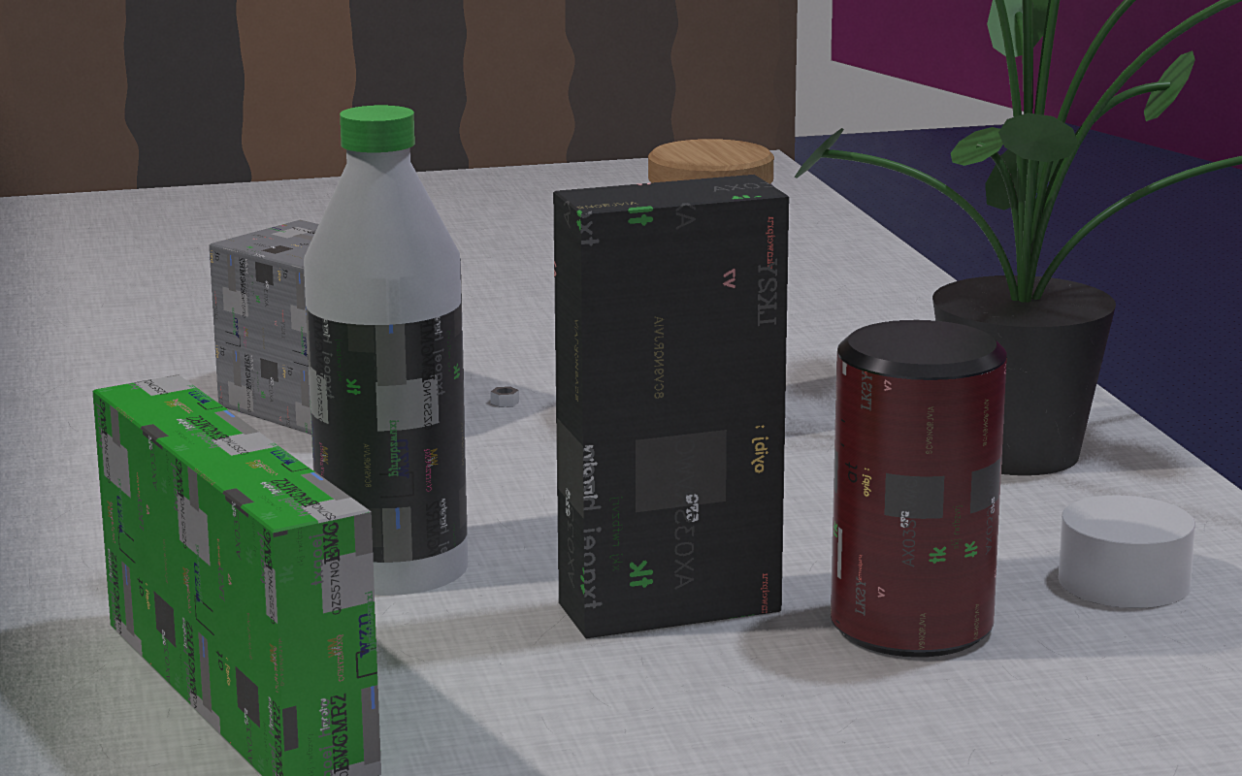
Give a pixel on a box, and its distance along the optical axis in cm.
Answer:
(670,402), 97.2 cm

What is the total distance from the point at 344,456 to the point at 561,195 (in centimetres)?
15.0

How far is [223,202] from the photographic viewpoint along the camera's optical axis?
5.490ft

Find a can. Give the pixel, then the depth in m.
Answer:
(917, 486), 0.949 m

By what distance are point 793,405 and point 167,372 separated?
13.26 inches

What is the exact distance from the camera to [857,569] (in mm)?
972

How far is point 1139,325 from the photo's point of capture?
443.8 cm

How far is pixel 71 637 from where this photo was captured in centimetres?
99.7

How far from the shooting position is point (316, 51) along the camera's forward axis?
67.33 inches

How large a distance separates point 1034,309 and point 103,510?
44.4 centimetres

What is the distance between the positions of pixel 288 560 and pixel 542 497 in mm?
316

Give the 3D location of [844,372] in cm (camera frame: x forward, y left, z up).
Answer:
(95.7, -8.7, 0.6)

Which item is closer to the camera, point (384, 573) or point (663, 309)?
point (663, 309)

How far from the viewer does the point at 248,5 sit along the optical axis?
1.689 meters

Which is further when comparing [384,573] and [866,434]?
[384,573]

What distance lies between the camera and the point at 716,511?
994mm

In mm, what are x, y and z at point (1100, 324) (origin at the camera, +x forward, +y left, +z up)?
(1146, -223, 30)

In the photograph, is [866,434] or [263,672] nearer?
[263,672]

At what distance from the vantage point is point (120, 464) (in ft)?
3.147
